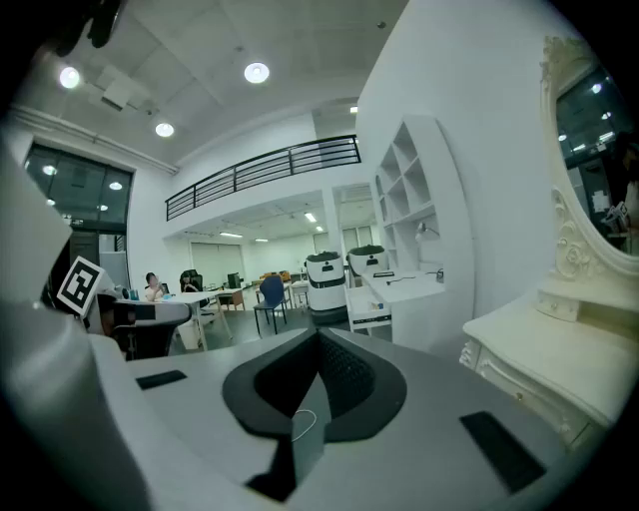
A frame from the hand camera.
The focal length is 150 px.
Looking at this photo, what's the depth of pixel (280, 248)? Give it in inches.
Pixel (280, 248) has a depth from the camera of 234.2 in.
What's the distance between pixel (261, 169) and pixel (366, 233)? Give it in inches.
The actual distance between pixel (261, 169) and pixel (366, 233) is close to 197.2 in.
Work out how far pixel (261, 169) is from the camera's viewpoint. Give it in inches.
Pixel (261, 169) is at a depth of 126.4 in.
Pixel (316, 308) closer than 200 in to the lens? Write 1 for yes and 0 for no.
1
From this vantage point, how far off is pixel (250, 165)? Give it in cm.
Seen from the camera, pixel (250, 165) lies at a depth of 325.0 cm.
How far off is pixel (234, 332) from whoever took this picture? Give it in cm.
Pixel (234, 332) sits 214.6 cm from the camera.
